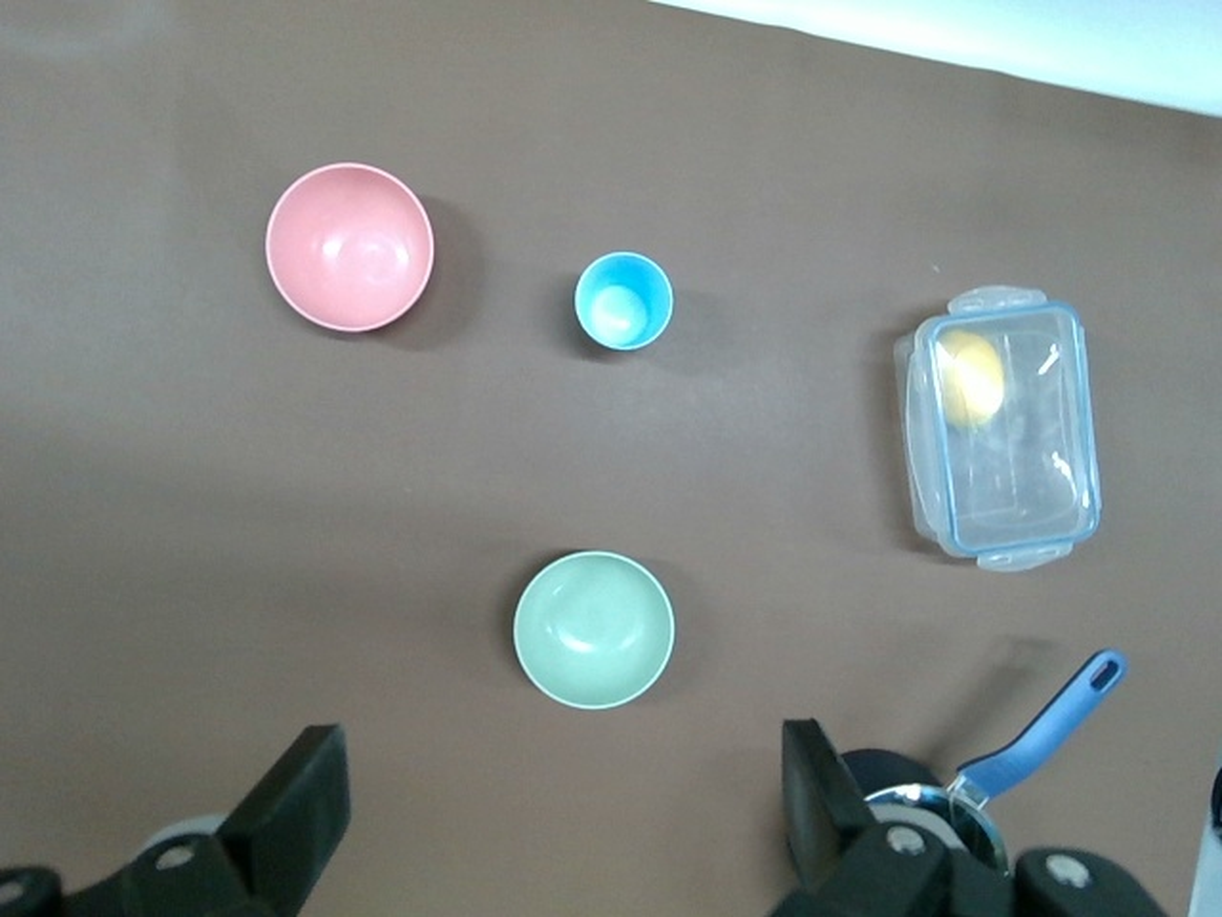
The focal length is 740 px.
Find the true width of the blue bowl seen at (x=625, y=297). In inches, please. -> roughly 3.2 in
How far away does the blue bowl seen at (x=625, y=297) sit from the point where this was shot? In inches, please. -> roughly 25.4 in
